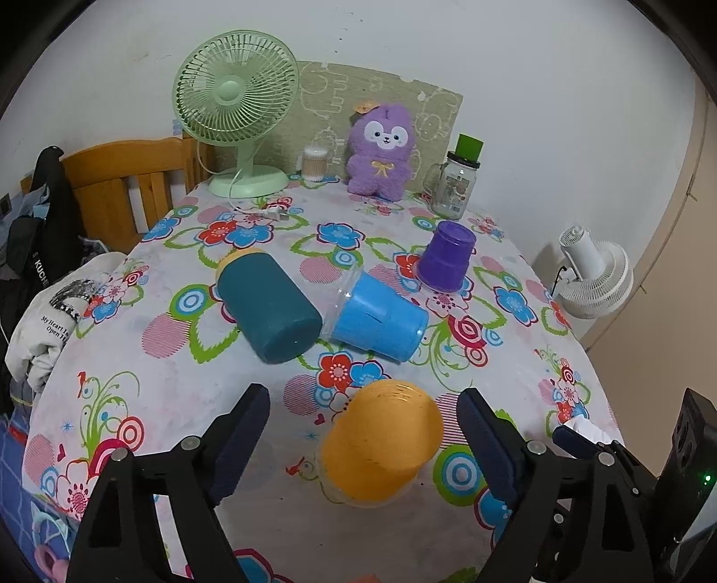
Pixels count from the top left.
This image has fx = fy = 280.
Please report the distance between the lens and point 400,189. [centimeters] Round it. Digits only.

54

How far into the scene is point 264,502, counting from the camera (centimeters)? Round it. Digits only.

15

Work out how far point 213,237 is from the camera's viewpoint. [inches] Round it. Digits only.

14

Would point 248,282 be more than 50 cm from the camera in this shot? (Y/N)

N.

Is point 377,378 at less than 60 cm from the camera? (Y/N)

Y.

